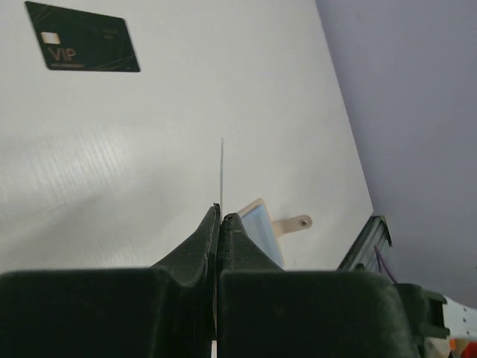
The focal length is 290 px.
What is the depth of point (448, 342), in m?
0.786
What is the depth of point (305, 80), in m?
0.562
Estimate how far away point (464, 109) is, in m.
0.586
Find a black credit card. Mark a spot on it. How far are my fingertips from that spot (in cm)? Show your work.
Where the fingertips would meet: at (227, 219), depth ≈ 14.9 cm
Black credit card: at (77, 40), depth ≈ 24.7 cm
Ahead = object depth - fingertip depth = 24.7 - 14.9 = 9.8 cm
Right of the fingertips ≈ -13.3 cm
Down from the fingertips ≈ -14.0 cm
Distance = √(ahead² + right² + down²) = √(9.8² + (-13.3)² + (-14.0)²) = 21.7 cm
